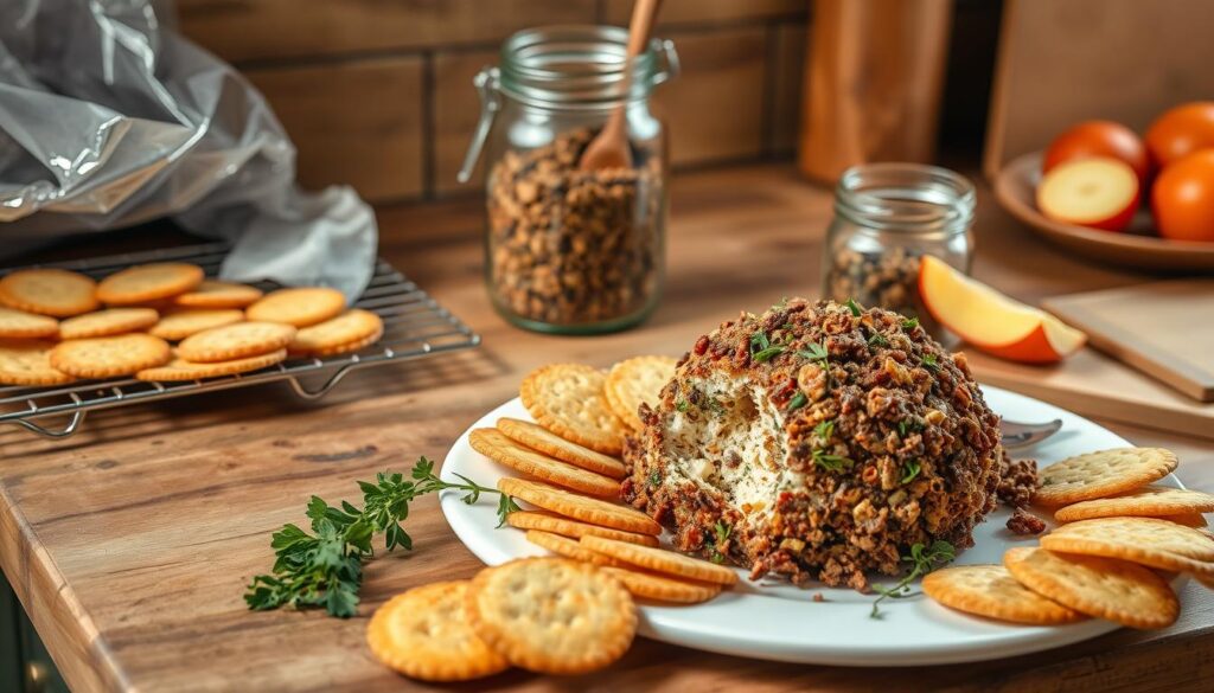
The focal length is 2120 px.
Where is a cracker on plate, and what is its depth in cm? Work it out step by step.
Position in the image: (553, 614)
Opposite edges: (465, 600), (636, 629)
Apparent size = sqrt((636 - 465)^2 + (629 - 600)^2) = 173 px
Actual size ≈ 5.4 cm
Depth = focal length * actual size / apparent size = 2120 * 5.4 / 173 = 66.2 cm
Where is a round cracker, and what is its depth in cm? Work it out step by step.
Position in the image: (1097, 586)
Opposite edges: (1003, 558), (1179, 610)
Apparent size = sqrt((1179 - 1003)^2 + (610 - 558)^2) = 184 px
Actual size ≈ 5.9 cm
Depth = focal length * actual size / apparent size = 2120 * 5.9 / 184 = 68.0 cm
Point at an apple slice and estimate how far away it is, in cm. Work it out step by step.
Position in the image: (994, 316)
Opposite edges: (919, 281), (1071, 353)
Apparent size = sqrt((1071 - 919)^2 + (353 - 281)^2) = 168 px
Actual size ≈ 7.3 cm
Depth = focal length * actual size / apparent size = 2120 * 7.3 / 168 = 92.1 cm
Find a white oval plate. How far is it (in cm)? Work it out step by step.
Position in the image: (842, 610)
Opposite edges: (465, 544), (1115, 629)
Apparent size = sqrt((1115 - 465)^2 + (629 - 544)^2) = 656 px
Actual size ≈ 20.8 cm
Depth = focal length * actual size / apparent size = 2120 * 20.8 / 656 = 67.2 cm
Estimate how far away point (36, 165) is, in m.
0.922
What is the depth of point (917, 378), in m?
0.717
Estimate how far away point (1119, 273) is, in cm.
106.6
